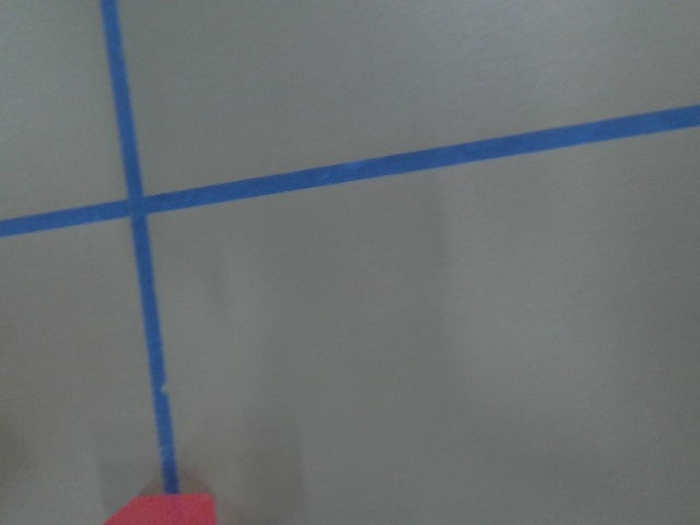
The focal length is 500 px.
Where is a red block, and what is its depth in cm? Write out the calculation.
Pixel: (173, 509)
Opposite edges: (121, 509), (213, 509)
Span in the image = 213 - 121 = 92 px
Real span ≈ 5.0 cm
Distance = focal length × real span / span in the image = 500 × 5.0 / 92 = 27.2 cm
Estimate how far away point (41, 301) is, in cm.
29.9
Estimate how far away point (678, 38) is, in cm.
23.8
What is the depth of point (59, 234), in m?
0.295
